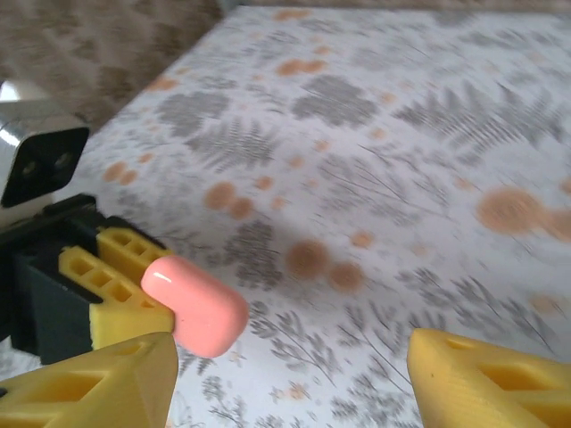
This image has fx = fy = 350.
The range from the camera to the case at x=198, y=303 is 0.17 metres.
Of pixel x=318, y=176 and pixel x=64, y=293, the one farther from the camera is pixel x=318, y=176.
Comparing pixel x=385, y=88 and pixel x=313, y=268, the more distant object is pixel x=385, y=88.
